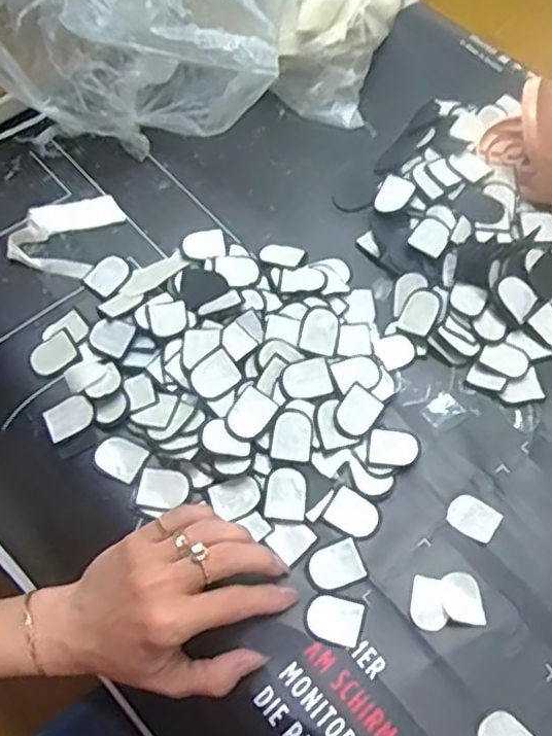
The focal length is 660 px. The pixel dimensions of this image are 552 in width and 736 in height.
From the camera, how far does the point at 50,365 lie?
1.475 ft

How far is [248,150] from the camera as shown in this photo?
54.0 centimetres

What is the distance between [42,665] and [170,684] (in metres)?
0.076

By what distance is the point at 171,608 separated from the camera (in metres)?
0.343

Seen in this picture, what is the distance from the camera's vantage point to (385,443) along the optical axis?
1.370ft

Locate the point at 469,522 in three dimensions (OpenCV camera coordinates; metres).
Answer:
(0.118, 0.094, 0.398)

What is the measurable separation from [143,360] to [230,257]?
9.9cm

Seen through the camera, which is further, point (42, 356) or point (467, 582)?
point (42, 356)

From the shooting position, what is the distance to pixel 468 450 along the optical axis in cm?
41.9

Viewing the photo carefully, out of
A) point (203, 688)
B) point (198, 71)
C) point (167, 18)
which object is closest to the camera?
point (203, 688)

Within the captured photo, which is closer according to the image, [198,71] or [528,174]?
[528,174]

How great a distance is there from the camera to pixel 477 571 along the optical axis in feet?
1.263

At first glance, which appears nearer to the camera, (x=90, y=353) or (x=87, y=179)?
(x=90, y=353)

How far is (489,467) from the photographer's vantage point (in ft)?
1.360

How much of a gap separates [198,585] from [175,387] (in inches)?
5.32

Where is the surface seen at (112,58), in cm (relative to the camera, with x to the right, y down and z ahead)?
(-11.6, -22.0, 48.6)

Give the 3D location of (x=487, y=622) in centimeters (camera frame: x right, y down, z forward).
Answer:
(12.1, 14.5, 37.0)

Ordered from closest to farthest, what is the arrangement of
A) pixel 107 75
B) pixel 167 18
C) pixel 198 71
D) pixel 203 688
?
pixel 203 688 → pixel 167 18 → pixel 107 75 → pixel 198 71

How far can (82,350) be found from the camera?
1.481 feet

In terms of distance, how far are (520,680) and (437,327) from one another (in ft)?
0.720

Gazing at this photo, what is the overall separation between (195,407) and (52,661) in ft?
0.549

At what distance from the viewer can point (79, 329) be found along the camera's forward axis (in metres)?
0.461

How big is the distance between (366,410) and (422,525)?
8.0 centimetres
